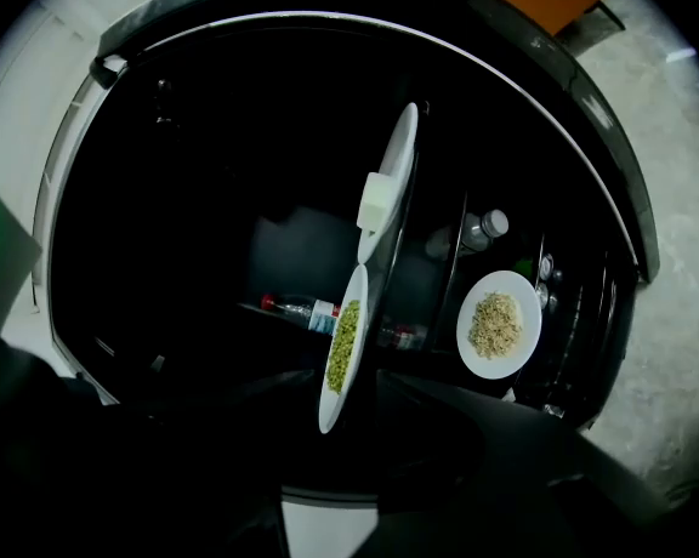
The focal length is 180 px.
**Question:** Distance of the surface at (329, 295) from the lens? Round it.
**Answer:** 15 in

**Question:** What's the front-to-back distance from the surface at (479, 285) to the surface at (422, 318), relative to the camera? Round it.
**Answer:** 5 in

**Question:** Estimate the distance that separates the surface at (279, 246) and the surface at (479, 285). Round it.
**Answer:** 15 in

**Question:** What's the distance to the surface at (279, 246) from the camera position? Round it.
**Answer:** 15 in

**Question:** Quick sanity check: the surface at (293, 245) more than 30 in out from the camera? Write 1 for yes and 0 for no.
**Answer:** 0

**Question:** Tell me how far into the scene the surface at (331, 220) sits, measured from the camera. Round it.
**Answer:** 15 in

